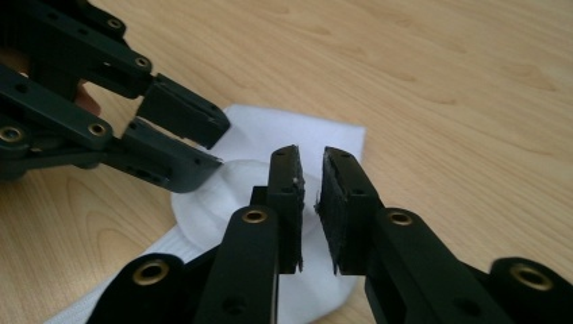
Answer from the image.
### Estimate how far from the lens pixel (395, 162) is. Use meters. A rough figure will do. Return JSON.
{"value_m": 0.18}

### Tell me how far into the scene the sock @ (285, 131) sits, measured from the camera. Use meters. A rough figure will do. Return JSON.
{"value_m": 0.19}

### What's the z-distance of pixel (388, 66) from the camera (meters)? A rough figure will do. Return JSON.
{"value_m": 0.23}

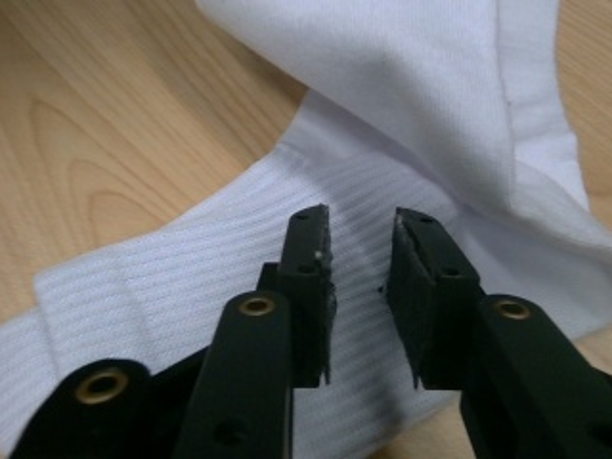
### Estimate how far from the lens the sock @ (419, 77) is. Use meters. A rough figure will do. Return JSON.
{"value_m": 0.10}

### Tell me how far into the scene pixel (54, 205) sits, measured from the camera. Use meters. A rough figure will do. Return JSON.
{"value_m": 0.13}

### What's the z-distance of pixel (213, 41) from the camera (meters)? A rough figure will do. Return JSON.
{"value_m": 0.16}

